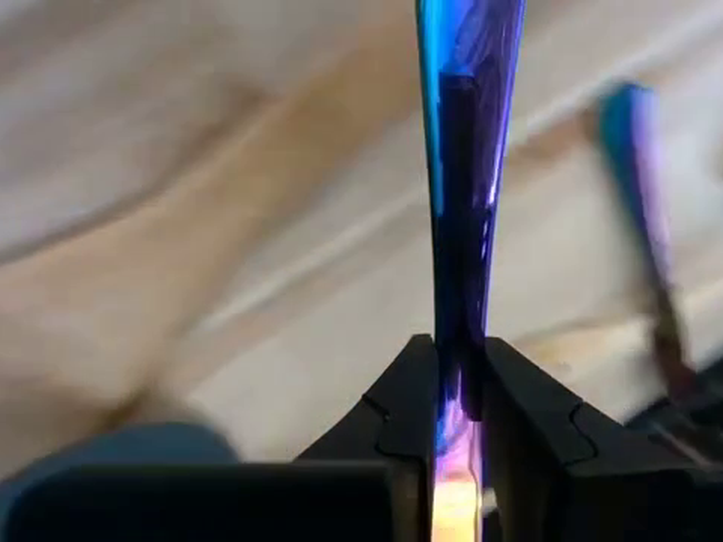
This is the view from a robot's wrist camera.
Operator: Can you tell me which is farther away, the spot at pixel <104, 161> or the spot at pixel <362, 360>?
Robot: The spot at pixel <362, 360>.
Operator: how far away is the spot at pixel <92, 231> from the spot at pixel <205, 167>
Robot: About 0.032 metres, straight-line.
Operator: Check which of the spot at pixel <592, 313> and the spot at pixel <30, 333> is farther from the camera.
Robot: The spot at pixel <592, 313> is deeper.
